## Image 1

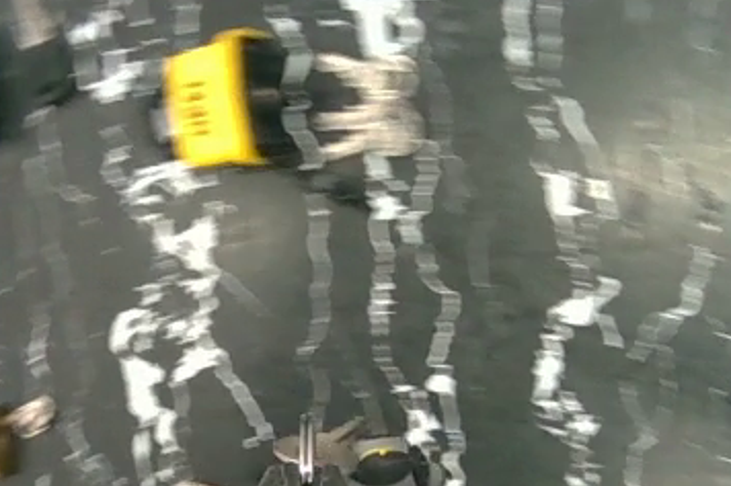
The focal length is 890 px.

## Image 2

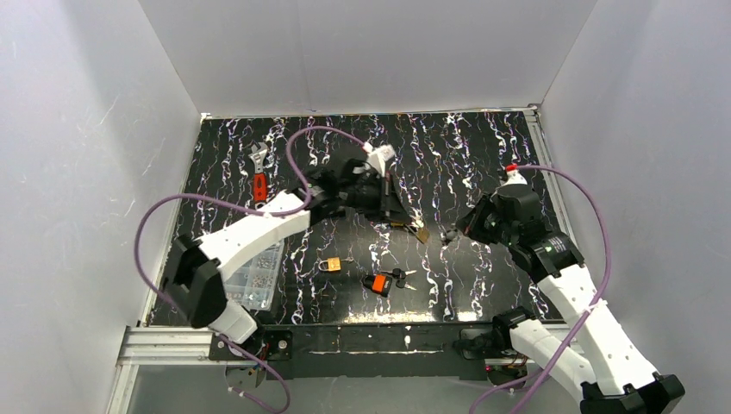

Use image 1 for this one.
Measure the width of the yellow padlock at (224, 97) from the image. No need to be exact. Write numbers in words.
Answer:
Five centimetres
